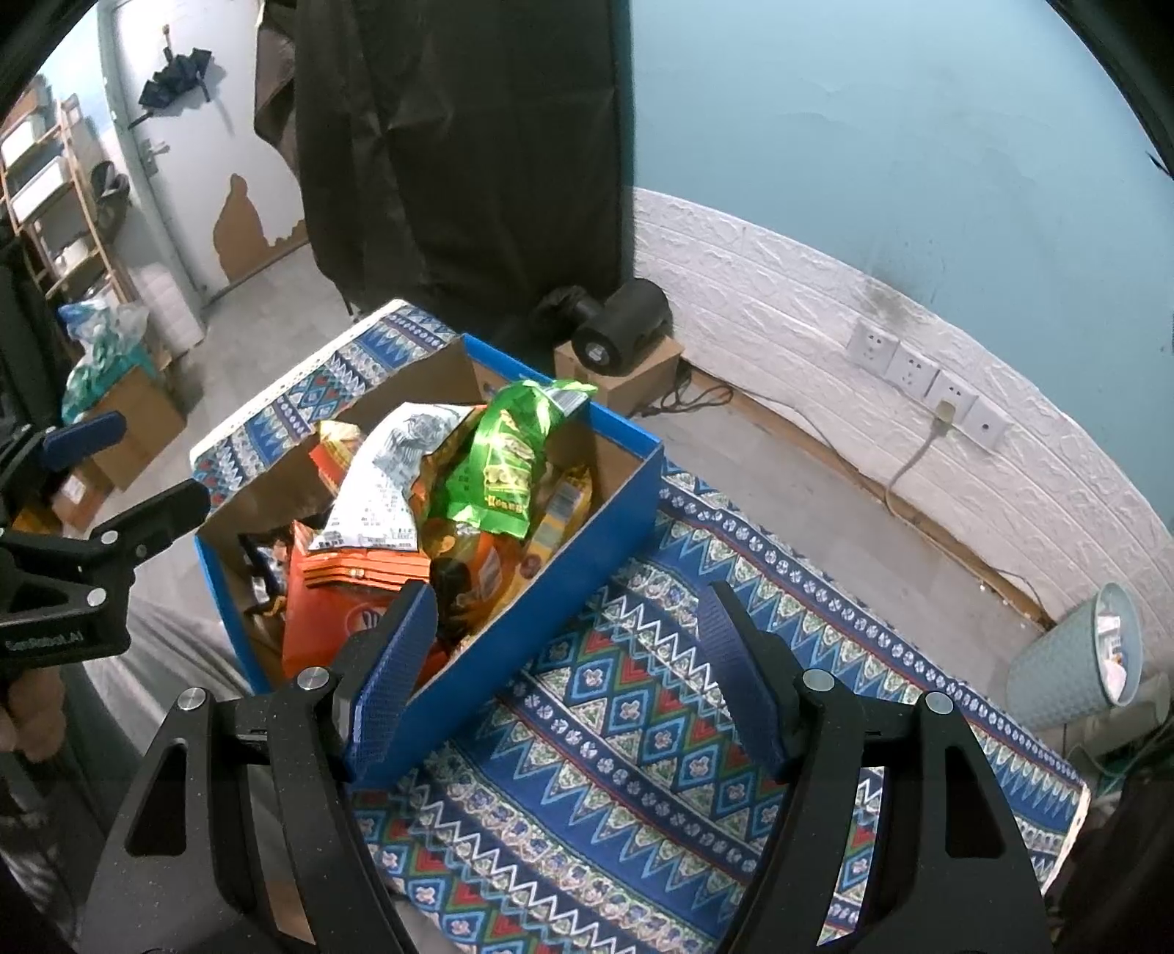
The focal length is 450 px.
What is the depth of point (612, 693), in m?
0.29
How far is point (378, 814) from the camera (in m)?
0.23
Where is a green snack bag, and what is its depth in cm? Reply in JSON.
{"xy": [491, 485], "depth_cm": 27.3}
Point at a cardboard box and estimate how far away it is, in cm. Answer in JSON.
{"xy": [654, 376], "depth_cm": 92.5}
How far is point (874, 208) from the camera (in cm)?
48.1
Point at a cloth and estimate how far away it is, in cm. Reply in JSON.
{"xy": [601, 806], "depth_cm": 24.9}
